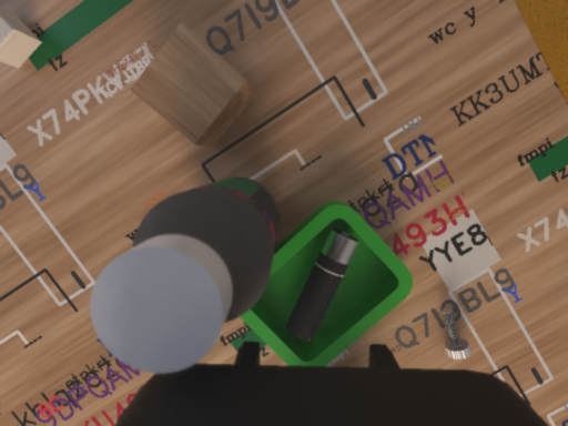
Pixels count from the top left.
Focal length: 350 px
Question: How far from the camera would you say the bolt at (454,342) is, in centimeters?
Answer: Approximately 21.2 centimetres

Question: The tray at (352,300) from the bolt at (454,342), distance, in centimeters?
Answer: Approximately 6.7 centimetres

Question: Which is the far one, the block at (193,88) or the point at (69,308)?
Answer: The point at (69,308)

Question: Depth to the bottle at (183,279), please. (Unit: centimeters)
Answer: Approximately 7.6 centimetres

Question: How far back from the lens is the tray at (352,300), in centimeters?
Answer: Approximately 21.5 centimetres

Question: The point at (75,343) vs the point at (315,215): how much deeper into the scene is the first, in centimeters?
Answer: Approximately 2.9 centimetres

Question: Tell me the distance from the viewpoint to the battery at (322,284). (Unit: centimeters)
Answer: Approximately 19.5 centimetres

